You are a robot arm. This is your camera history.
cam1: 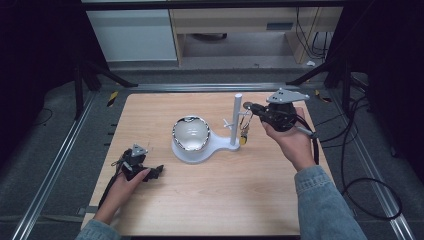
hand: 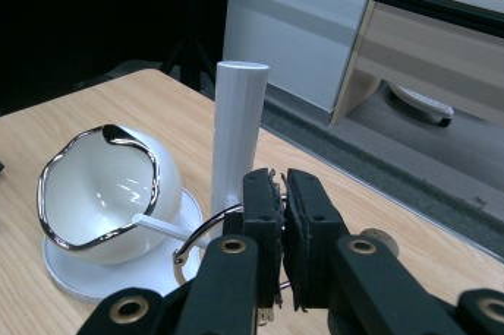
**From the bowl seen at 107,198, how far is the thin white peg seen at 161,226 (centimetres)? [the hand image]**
19.7

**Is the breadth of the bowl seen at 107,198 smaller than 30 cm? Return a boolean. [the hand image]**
True

